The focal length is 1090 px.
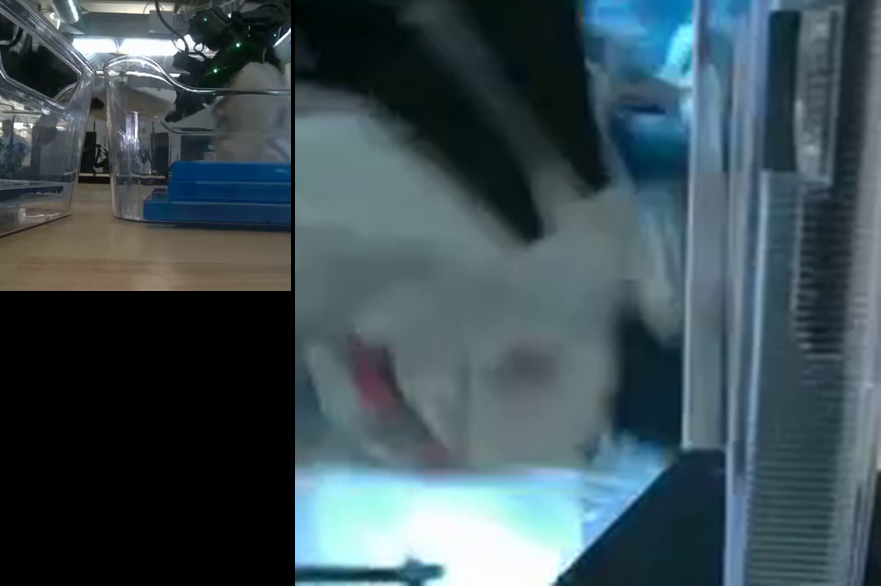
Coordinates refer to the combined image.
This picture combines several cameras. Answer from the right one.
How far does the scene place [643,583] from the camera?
0.242 ft

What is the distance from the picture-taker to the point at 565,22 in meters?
0.24

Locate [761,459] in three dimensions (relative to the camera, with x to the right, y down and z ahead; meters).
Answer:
(0.012, 0.011, 0.072)

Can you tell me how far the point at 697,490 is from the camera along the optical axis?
3.59 inches

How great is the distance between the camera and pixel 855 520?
0.07m

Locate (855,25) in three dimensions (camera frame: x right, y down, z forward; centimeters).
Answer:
(1.6, -1.6, 6.5)

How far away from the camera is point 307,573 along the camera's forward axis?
3210 millimetres

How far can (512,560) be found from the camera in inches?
147.31

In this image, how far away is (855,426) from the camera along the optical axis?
71 mm

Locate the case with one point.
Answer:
(781, 163)

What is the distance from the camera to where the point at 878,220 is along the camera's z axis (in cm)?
6.8
